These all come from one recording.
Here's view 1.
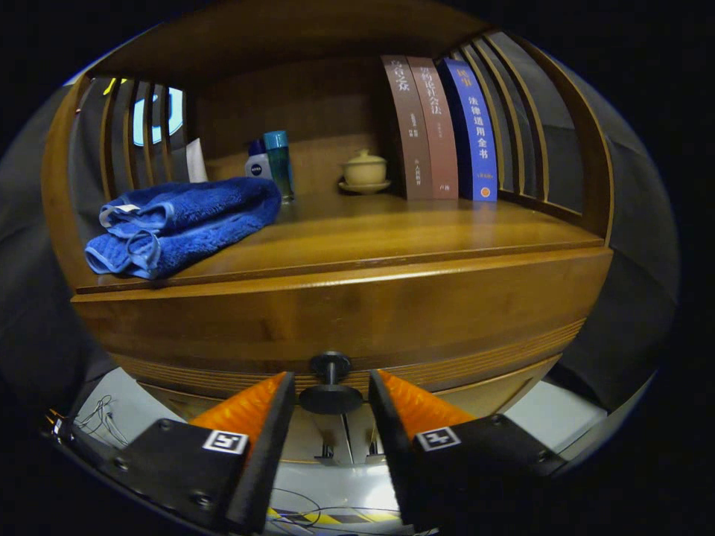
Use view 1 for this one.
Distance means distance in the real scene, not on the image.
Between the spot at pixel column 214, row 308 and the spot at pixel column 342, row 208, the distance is 20.1cm.
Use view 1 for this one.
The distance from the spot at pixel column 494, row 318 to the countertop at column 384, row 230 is 10.5cm.
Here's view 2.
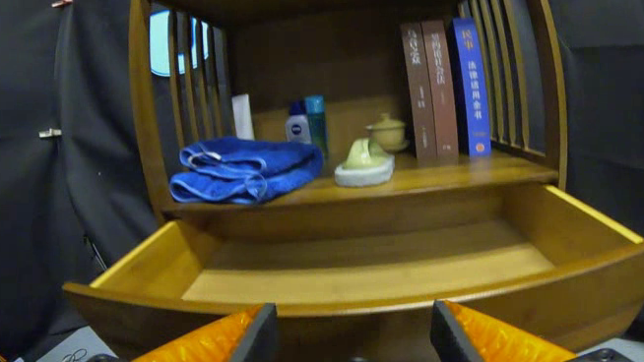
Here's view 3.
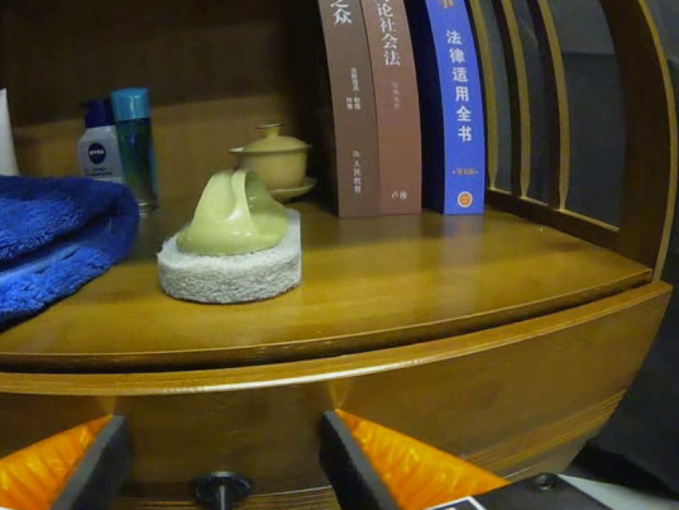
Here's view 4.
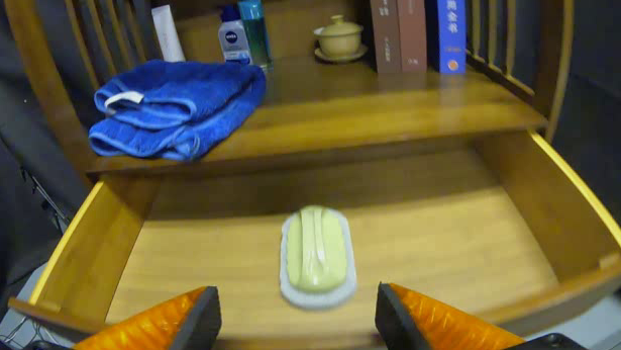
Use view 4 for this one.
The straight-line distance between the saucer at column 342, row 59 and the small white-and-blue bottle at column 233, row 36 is 18.9cm.
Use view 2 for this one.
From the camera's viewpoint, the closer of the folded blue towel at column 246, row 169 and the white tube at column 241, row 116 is the folded blue towel.
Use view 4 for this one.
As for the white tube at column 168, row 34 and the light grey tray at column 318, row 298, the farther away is the white tube.
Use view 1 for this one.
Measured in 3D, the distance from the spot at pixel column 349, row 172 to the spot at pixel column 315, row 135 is 13.5cm.
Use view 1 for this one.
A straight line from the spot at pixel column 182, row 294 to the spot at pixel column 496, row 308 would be 19.0cm long.
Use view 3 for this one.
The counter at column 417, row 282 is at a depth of 20.6cm.
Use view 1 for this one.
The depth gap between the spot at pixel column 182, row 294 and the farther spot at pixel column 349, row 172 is 22.7cm.
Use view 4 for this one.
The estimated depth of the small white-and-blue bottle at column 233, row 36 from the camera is 50.0cm.
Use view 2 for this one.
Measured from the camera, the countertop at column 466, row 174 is 38.3cm away.
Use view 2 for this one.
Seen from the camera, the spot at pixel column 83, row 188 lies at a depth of 108.7cm.
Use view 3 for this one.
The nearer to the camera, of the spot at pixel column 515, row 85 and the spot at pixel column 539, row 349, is the spot at pixel column 539, row 349.
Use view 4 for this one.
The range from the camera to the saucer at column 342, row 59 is 48.9cm.
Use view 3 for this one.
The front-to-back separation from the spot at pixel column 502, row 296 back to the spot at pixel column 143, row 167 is 17.4cm.
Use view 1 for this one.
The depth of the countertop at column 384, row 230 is 17.7cm.
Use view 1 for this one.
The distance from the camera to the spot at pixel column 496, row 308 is 13.2cm.
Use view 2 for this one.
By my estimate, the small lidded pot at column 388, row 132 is 58.2cm from the camera.
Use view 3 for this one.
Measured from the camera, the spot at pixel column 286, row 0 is 39.7cm away.
